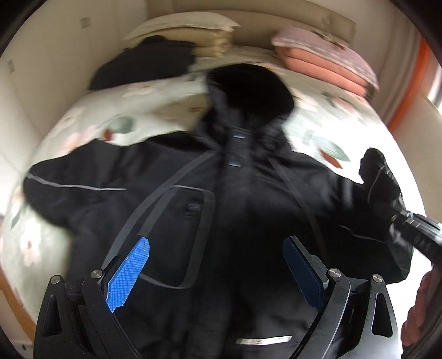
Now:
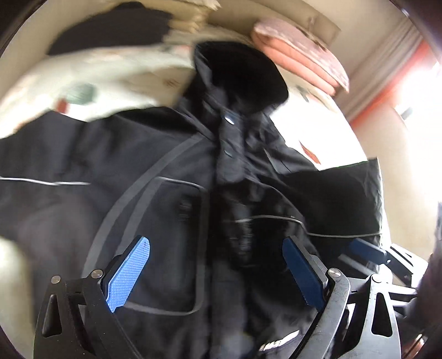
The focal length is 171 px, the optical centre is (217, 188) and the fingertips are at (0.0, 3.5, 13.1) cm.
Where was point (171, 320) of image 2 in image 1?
[166, 293]
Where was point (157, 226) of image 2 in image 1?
[169, 221]
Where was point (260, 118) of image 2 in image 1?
[265, 130]
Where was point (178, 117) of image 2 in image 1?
[193, 139]
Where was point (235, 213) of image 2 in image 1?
[235, 213]
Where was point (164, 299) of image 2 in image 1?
[165, 275]
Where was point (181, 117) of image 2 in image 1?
[196, 138]
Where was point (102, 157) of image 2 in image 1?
[135, 172]
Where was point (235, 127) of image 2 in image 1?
[243, 141]
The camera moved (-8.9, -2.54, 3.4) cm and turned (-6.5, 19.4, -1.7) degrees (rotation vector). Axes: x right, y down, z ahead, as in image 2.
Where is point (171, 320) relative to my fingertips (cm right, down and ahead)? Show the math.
Match in image 1: (166, 293)
Lens distortion: large, but it mostly cancels out here
Without the rotation = (166, 293) rotated by (6.5, -19.4, 1.7) degrees = (96, 281)
Shift in x = 96 - 171 = -75 px
Pixels from centre = 96 - 217 = -121 px
Depth = (focal length * move right - pixels from centre * move ahead) / shift = (171 * (-8.9) - (-121) * 3.4) / (-75) = (-1521.9 - (-411.4)) / (-75) = -1110.5 / (-75) = 14.8 cm
Right of the camera ≈ -5.3 cm
Down from the camera ≈ 15.4 cm
From the fingertips = (right, down, depth) - fingertips = (-5.3, 15.4, 14.8) - (0.0, 3.5, 13.1) = (-5.3, 11.9, 1.7) cm
Between the fingers? no
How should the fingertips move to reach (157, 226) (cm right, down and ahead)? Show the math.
Match in image 1: (169, 221)
Lens distortion: small
Without the rotation = (169, 221) rotated by (6.5, -19.4, 1.7) degrees = (98, 202)
Shift in x = 98 - 157 = -59 px
Pixels from centre = 98 - 217 = -119 px
Depth = (focal length * move right - pixels from centre * move ahead) / shift = (171 * (-8.9) - (-119) * 3.4) / (-59) = (-1521.9 - (-404.6)) / (-59) = -1117.3 / (-59) = 18.9 cm
Right of the camera ≈ -7.2 cm
Down from the camera ≈ 4.6 cm
From the fingertips = (right, down, depth) - fingertips = (-7.2, 4.6, 18.9) - (0.0, 3.5, 13.1) = (-7.2, 1.1, 5.8) cm
Between the fingers? no
